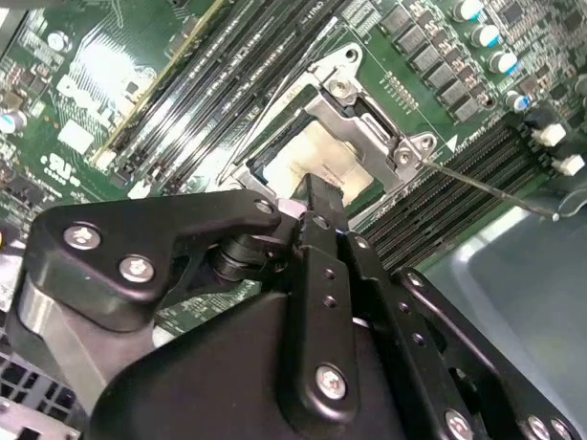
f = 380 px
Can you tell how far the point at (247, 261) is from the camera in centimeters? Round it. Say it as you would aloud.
Eleven centimetres.
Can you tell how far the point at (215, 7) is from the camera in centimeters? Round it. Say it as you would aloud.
Fifteen centimetres.
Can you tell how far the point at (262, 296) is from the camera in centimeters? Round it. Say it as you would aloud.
Nine centimetres.
